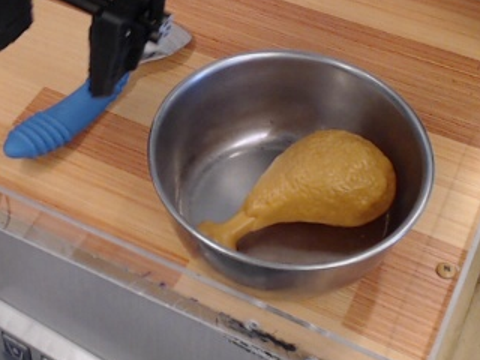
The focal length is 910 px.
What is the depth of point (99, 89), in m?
0.381
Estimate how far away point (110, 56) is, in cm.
36.3
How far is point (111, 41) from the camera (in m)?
0.358
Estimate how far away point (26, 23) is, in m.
0.419
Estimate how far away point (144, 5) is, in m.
0.361
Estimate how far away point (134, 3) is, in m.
0.353
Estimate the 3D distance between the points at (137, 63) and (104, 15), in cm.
4.6
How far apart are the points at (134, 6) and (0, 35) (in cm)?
7.9
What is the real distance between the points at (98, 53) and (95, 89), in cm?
2.2
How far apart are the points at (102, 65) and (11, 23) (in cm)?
6.1
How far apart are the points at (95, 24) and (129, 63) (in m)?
0.042
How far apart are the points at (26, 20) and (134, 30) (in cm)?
7.6
